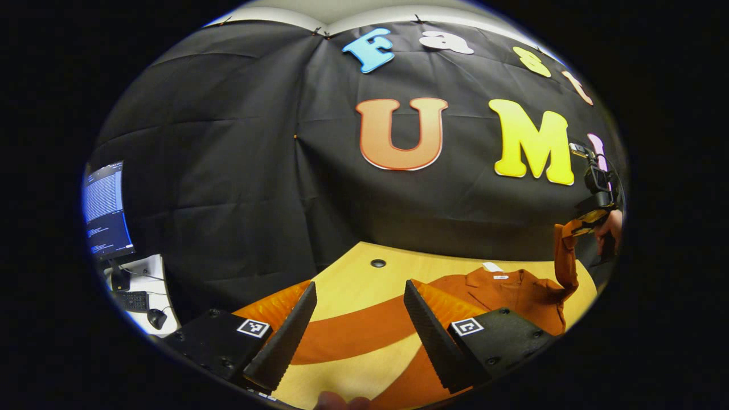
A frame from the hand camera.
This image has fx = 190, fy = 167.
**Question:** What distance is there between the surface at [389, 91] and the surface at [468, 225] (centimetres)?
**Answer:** 61.0 centimetres

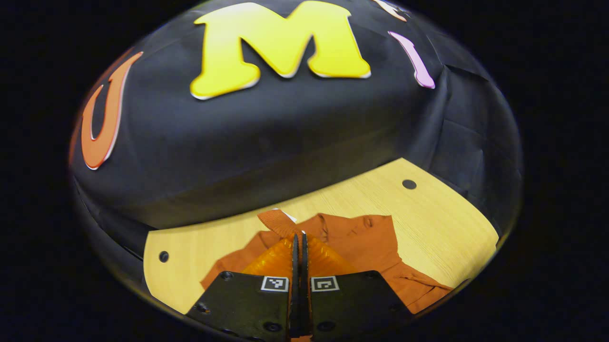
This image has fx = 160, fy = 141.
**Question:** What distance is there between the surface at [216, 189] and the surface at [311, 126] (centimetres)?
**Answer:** 26.0 centimetres

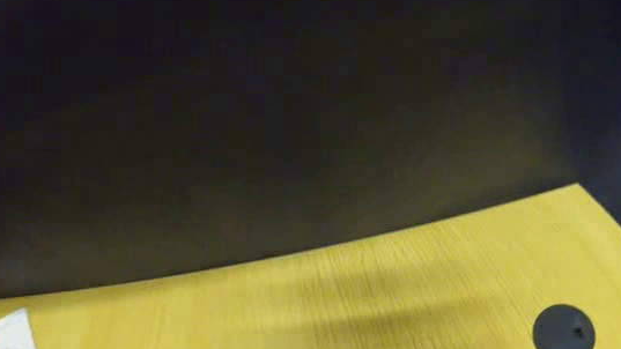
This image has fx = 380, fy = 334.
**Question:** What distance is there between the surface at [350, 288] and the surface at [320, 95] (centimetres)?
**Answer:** 15.9 centimetres

